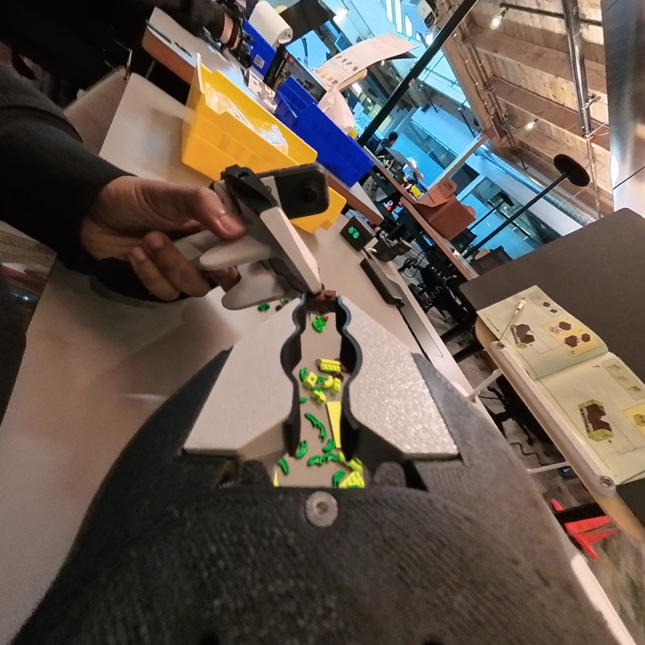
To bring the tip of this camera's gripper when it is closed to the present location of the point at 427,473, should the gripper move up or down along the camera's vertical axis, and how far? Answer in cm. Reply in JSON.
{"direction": "down", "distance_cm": 4.8}

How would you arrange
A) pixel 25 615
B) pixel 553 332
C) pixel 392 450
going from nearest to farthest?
pixel 392 450
pixel 25 615
pixel 553 332

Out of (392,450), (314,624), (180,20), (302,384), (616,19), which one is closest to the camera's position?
(314,624)

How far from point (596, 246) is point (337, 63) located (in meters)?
1.29

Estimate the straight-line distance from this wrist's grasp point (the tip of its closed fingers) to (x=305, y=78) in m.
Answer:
1.17

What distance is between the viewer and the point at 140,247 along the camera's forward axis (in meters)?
0.18

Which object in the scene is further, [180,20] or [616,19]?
[616,19]

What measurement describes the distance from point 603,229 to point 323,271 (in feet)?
1.55

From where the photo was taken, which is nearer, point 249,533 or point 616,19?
point 249,533

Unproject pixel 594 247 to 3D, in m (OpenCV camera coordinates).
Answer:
(0.445, -0.123, 0.444)

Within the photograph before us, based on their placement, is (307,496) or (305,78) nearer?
(307,496)

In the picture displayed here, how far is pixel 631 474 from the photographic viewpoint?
1.039ft

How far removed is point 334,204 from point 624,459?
55.9cm

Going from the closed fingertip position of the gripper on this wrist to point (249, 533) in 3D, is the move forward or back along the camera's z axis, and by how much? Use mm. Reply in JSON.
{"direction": "back", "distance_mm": 106}

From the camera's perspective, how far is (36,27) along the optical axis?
624 millimetres

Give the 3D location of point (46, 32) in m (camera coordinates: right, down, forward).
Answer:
(-0.647, -0.680, 0.633)

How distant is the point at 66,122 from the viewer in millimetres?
185

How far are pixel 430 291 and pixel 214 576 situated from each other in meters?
2.27

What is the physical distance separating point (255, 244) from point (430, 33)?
6957mm

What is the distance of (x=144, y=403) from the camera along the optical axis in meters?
0.18

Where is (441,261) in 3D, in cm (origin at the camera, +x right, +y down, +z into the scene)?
(89.6, -45.5, 203.1)

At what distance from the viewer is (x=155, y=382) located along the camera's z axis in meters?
0.20

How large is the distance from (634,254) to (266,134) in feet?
1.97

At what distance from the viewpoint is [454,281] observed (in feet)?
6.24

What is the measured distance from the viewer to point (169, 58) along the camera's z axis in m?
0.52

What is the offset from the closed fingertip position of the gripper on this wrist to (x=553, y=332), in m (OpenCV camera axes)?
(0.347, 0.029, 0.253)

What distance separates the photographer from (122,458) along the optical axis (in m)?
0.06
